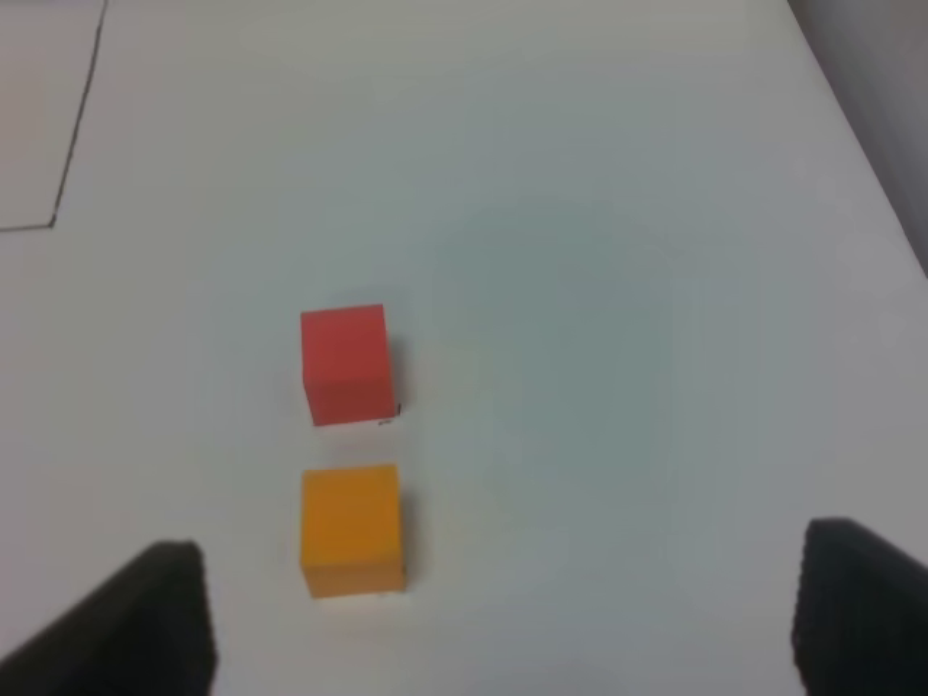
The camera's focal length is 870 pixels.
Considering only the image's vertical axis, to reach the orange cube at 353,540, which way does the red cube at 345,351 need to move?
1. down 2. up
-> 1
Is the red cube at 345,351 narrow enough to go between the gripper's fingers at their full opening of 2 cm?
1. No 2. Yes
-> 1
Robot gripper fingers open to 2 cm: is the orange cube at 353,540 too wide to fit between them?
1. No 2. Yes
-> 2
